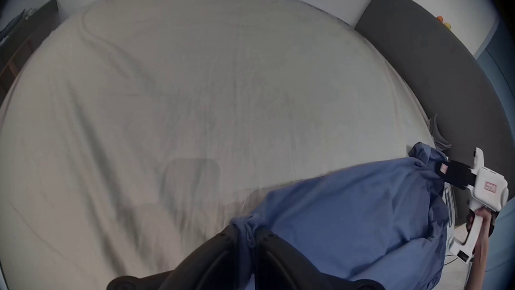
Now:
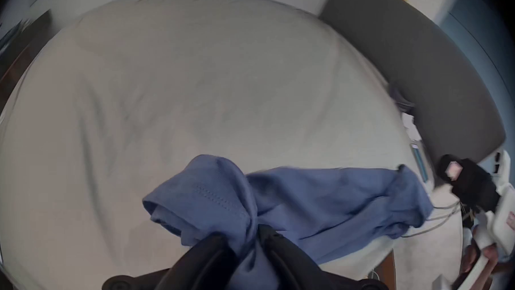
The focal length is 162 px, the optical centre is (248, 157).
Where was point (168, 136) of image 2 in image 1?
hidden
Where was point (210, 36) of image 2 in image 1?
[278, 43]
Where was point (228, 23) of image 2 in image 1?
[289, 26]
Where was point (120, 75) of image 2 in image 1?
[145, 94]
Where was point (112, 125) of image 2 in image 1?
[149, 220]
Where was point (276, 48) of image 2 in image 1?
[353, 76]
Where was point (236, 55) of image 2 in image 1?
[323, 84]
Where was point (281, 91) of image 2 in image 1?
[377, 151]
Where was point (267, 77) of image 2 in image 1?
[363, 129]
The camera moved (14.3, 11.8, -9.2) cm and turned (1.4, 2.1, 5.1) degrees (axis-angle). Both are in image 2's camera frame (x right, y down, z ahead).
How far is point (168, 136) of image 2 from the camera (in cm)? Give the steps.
Match in image 1: hidden, so can't triangulate
Estimated depth ≈ 22.2 cm
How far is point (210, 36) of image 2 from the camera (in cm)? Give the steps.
Match in image 1: (278, 43)
Lens distortion: too large to triangulate
Estimated depth ≈ 38.0 cm
